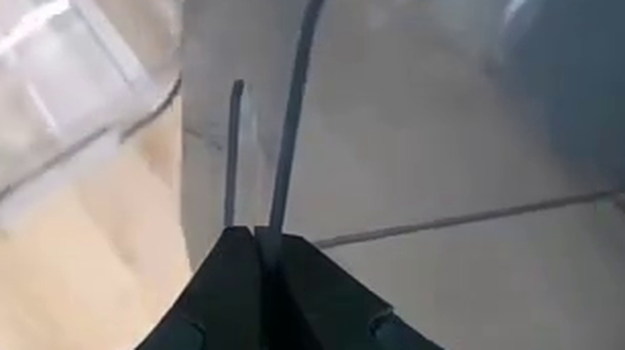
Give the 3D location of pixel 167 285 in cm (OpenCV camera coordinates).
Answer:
(-8.2, 6.3, 36.8)

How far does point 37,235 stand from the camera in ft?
1.17

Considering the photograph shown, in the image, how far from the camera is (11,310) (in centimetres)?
36.7

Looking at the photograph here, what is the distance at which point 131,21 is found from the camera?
0.33m

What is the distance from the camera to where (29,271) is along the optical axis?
0.36 m

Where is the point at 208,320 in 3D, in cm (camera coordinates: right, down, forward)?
(-1.2, 1.6, 7.2)

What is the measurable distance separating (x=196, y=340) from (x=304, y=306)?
0.052 feet

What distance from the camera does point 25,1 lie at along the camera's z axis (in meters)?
0.32

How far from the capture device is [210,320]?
0.237 ft

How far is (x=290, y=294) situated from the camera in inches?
3.26

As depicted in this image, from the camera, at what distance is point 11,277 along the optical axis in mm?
361

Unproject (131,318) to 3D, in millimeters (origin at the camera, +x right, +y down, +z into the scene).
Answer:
(-105, 83, 372)

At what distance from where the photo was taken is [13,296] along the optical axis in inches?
14.35
